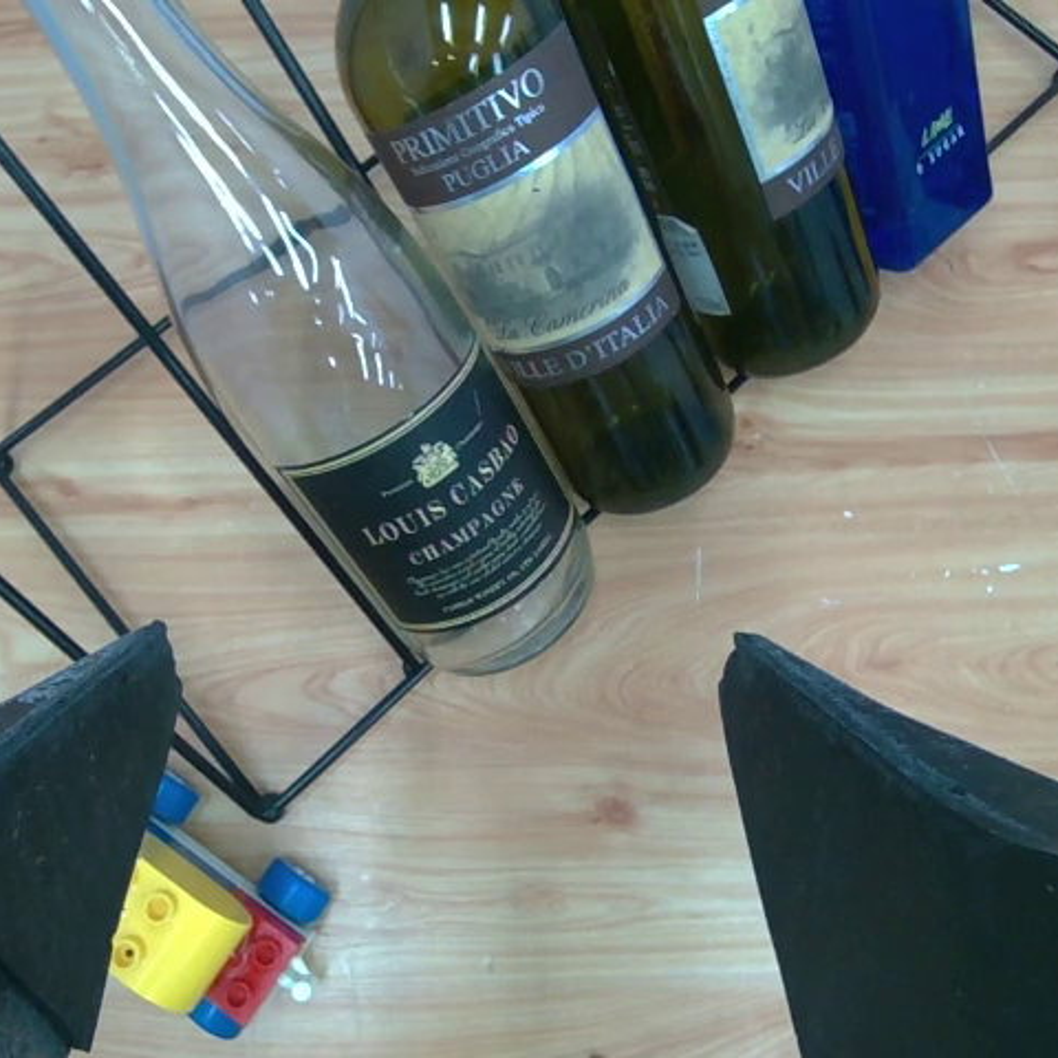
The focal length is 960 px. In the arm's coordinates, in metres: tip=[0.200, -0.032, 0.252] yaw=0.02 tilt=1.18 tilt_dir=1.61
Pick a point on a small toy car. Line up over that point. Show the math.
Small toy car: pixel (214, 931)
Spot straight below the gripper: (469, 757)
Offset right in the picture ≈ -0.077 m
Offset up in the picture ≈ -0.058 m
Picture right, in the arm's axes = (cos(yaw), sin(yaw)) = (cos(0.02), sin(0.02)) = (1.000, 0.020)
Picture up, in the arm's axes = (-sin(yaw), cos(yaw)) = (-0.020, 1.000)
Move = offset right × picture right + offset up × picture up = -0.077 × (1.000, 0.020) + (-0.058) × (-0.020, 1.000) = (-0.076, -0.060) m
Target = tip + move = (0.200, -0.032) + (-0.076, -0.060) = (0.124, -0.092) m
Length of the move = √((-0.076)² + (-0.060)²) = 0.097 m
Lined up to begin with (within 0.02 m)? 0.097 ≥ 0.02, so no
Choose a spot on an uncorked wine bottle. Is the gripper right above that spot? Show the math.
Uncorked wine bottle: pixel (708, 65)
Spot straight below the gripper: (469, 757)
Offset right in the picture ≈ 0.078 m
Offset up in the picture ≈ 0.209 m
Picture right, in the arm's axes = (cos(yaw), sin(yaw)) = (cos(0.02), sin(0.02)) = (1.000, 0.020)
Picture up, in the arm's axes = (-sin(yaw), cos(yaw)) = (-0.020, 1.000)
Move = offset right × picture right + offset up × picture up = 0.078 × (1.000, 0.020) + 0.209 × (-0.020, 1.000) = (0.074, 0.211) m
Target = tip + move = (0.200, -0.032) + (0.074, 0.211) = (0.274, 0.179) m
Length of the move = √(0.074² + 0.211²) = 0.224 m
Lined up (within 0.02 m)? 0.224 ≥ 0.02, so no
